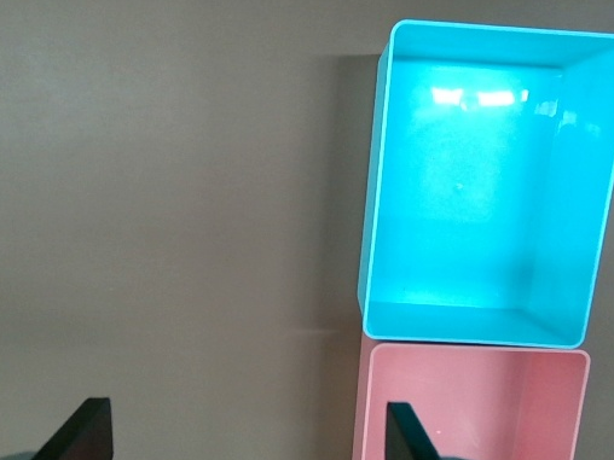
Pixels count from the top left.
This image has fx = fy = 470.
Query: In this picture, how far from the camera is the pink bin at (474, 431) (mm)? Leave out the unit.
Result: 630
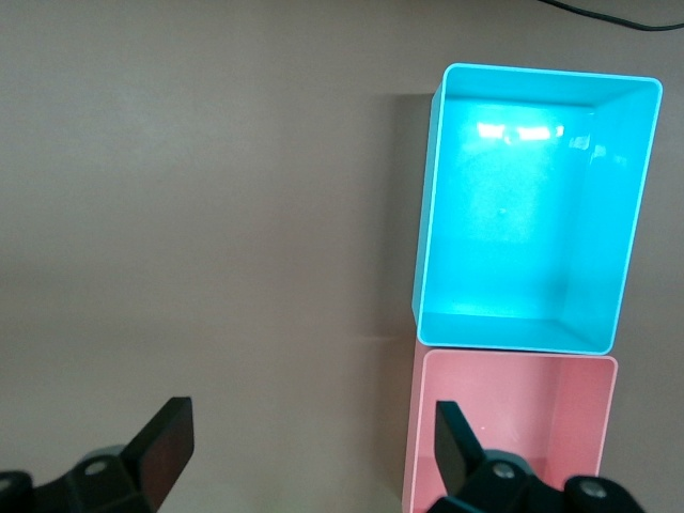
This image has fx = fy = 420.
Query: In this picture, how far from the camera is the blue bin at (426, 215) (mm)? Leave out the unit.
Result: 495
